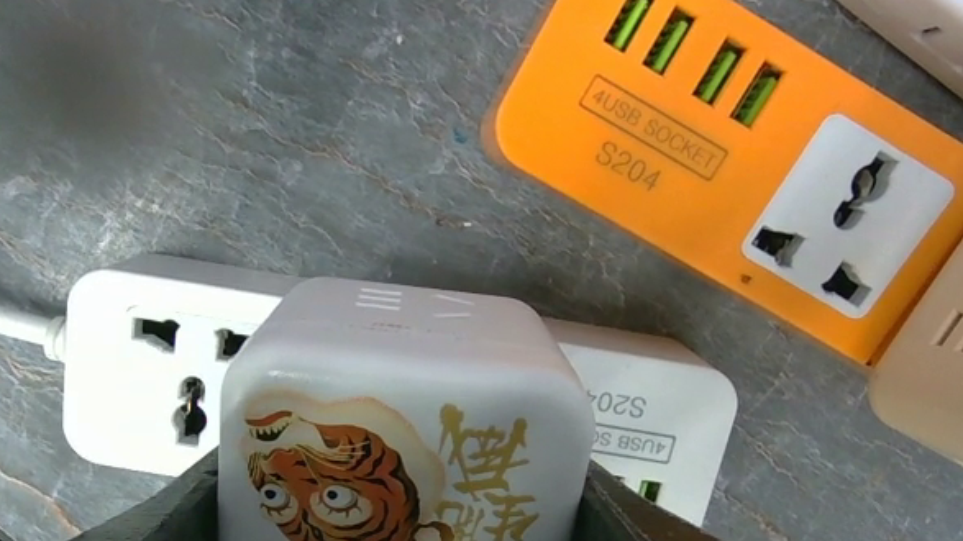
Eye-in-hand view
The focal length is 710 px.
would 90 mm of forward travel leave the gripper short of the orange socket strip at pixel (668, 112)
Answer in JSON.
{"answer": false}
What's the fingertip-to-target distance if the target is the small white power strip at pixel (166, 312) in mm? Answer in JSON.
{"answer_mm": 62}
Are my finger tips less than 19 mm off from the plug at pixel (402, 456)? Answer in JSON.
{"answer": false}
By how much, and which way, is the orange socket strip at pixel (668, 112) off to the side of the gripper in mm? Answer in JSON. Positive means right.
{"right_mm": 56}
